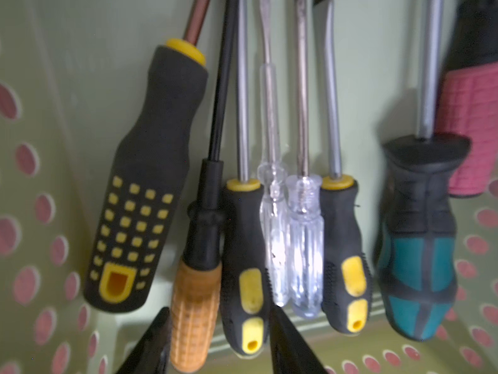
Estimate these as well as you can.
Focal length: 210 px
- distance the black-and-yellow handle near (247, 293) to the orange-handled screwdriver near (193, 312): 0.025 meters.
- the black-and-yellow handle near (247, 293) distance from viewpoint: 0.094 meters.
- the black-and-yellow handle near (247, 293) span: 0.078 meters.
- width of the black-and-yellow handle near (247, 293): 0.019 meters.
